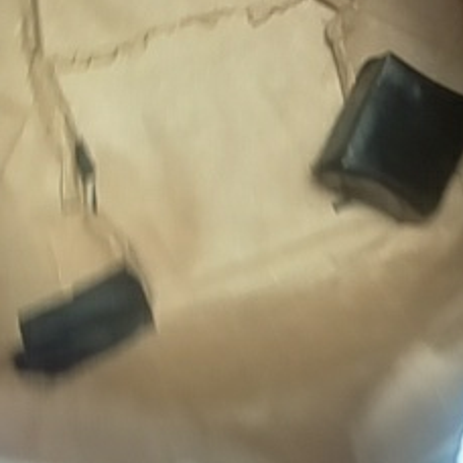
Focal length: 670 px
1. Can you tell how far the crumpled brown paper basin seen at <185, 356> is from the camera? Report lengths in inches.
About 9.3 inches.
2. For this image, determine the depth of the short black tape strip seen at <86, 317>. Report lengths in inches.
About 9.8 inches.
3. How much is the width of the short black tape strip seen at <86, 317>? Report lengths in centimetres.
About 2.4 centimetres.
